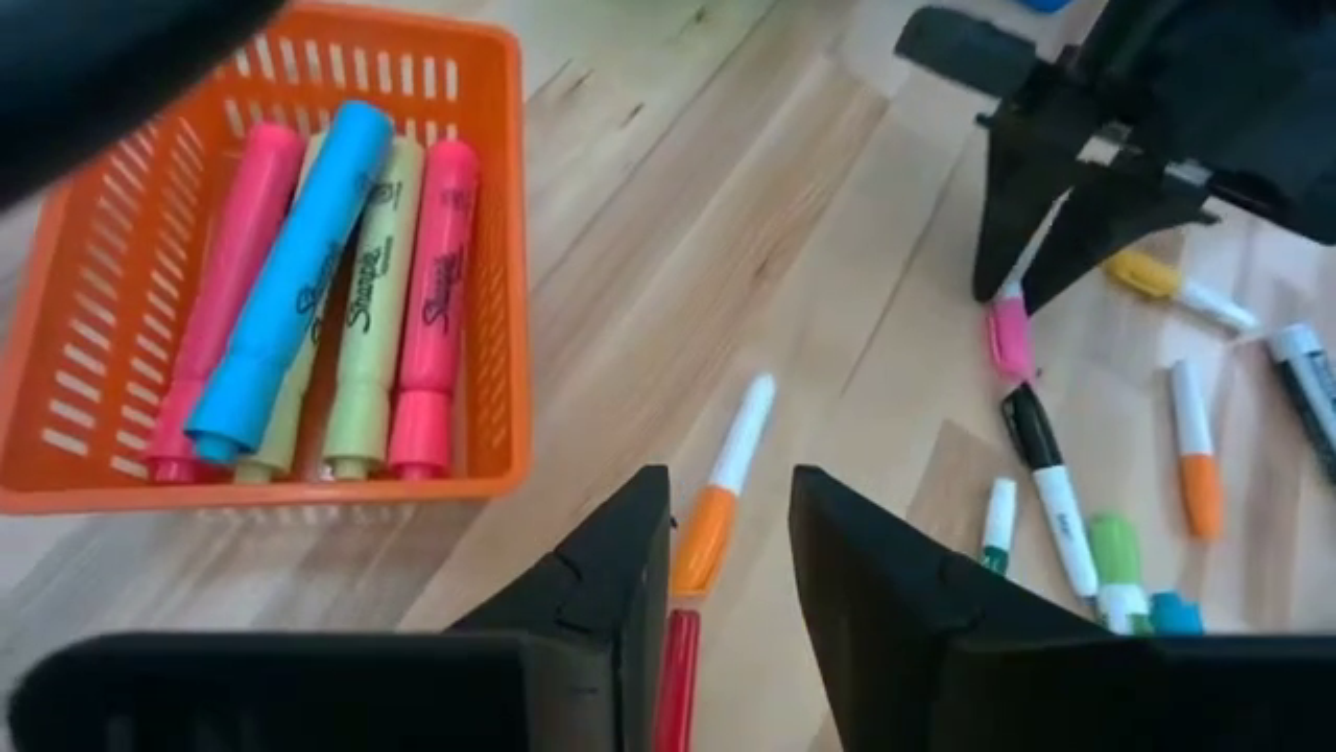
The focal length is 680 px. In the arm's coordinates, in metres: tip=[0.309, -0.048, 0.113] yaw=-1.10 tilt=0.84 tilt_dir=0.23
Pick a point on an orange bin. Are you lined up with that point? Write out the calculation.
Orange bin: at (113, 450)
Spot straight below the gripper: (606, 606)
Gap right in the picture ≈ -0.136 m
Gap up in the picture ≈ 0.030 m
Picture right, in the arm's axes = (cos(yaw), sin(yaw)) = (cos(-1.10), sin(-1.10)) = (0.454, -0.891)
Picture up, in the arm's axes = (-sin(yaw), cos(yaw)) = (0.891, 0.454)
Move = gap right × picture right + gap up × picture up = -0.136 × (0.454, -0.891) + 0.030 × (0.891, 0.454) = (-0.035, 0.135) m
Goal = tip + move = (0.309, -0.048) + (-0.035, 0.135) = (0.274, 0.087) m
Distance to move = √((-0.035)² + 0.135²) = 0.139 m
Lined up (within 0.02 m)? 0.139 ≥ 0.02, so no
